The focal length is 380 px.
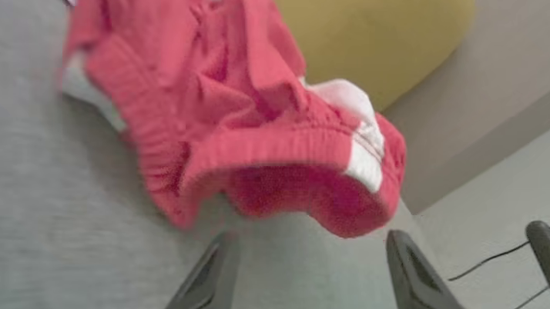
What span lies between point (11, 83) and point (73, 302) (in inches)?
3.82

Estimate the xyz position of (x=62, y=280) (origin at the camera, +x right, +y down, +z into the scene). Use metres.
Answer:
(-0.072, 0.043, 0.128)

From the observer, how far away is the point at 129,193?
0.579 ft

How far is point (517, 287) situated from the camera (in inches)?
29.41

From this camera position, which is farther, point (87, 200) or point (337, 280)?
point (337, 280)

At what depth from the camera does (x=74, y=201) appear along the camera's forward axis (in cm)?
15.2

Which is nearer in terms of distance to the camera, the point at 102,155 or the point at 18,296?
the point at 18,296

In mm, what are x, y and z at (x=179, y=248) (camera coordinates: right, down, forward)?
(-45, 45, 178)

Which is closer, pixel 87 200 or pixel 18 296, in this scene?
pixel 18 296

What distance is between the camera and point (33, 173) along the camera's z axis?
0.147 m

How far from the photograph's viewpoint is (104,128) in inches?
7.49

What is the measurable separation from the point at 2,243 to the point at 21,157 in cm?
3.7

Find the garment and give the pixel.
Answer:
[216,105]

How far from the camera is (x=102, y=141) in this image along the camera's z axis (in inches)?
7.26

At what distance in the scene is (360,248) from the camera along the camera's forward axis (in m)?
0.384

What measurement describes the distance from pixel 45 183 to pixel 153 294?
5.9 cm

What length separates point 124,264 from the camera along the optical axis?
0.492 ft

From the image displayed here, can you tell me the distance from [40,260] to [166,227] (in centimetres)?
5.9
